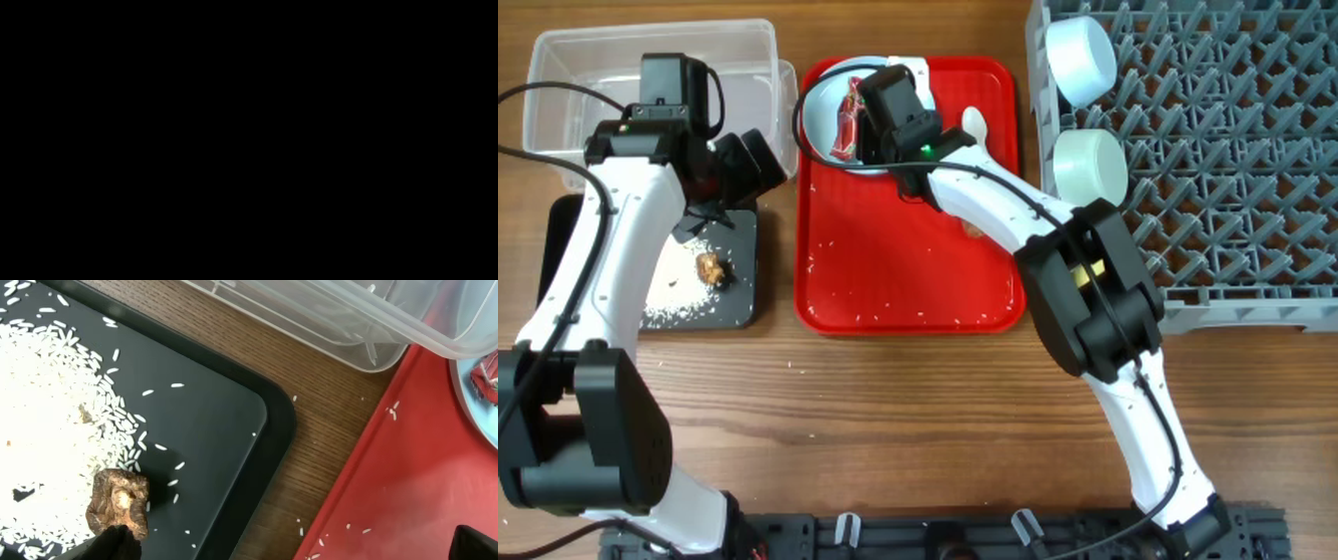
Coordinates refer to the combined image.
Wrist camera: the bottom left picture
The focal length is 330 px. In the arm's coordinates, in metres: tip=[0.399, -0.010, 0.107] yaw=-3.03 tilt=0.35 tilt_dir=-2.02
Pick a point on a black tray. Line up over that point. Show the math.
Black tray: at (225, 417)
Where the gripper would land: (258, 452)
Error right in the image: about -0.021 m
Error up in the image: about 0.022 m
Image right, in the arm's axes = (cos(yaw), sin(yaw)) = (cos(-3.03), sin(-3.03)) = (-0.994, -0.111)
Image up, in the arm's axes = (-sin(yaw), cos(yaw)) = (0.111, -0.994)
Move = error right * image right + error up * image up = -0.021 * (-0.994, -0.111) + 0.022 * (0.111, -0.994) = (0.023, -0.020) m
Target = tip + move = (0.399, -0.010) + (0.023, -0.020) = (0.422, -0.030) m
Distance to move = sqrt(0.023^2 + (-0.020)^2) = 0.030 m
Lined up before the move (within 0.02 m)? 0.030 >= 0.02, so no
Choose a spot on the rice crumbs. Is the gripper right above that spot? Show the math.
Rice crumbs: at (33, 417)
Where the gripper would land: (258, 452)
Error right in the image: about -0.123 m
Error up in the image: about 0.024 m
Image right, in the arm's axes = (cos(yaw), sin(yaw)) = (cos(-3.03), sin(-3.03)) = (-0.994, -0.111)
Image up, in the arm's axes = (-sin(yaw), cos(yaw)) = (0.111, -0.994)
Move = error right * image right + error up * image up = -0.123 * (-0.994, -0.111) + 0.024 * (0.111, -0.994) = (0.125, -0.010) m
Target = tip + move = (0.399, -0.010) + (0.125, -0.010) = (0.524, -0.020) m
Distance to move = sqrt(0.125^2 + (-0.010)^2) = 0.125 m
Lined up (within 0.02 m)? 0.125 >= 0.02, so no
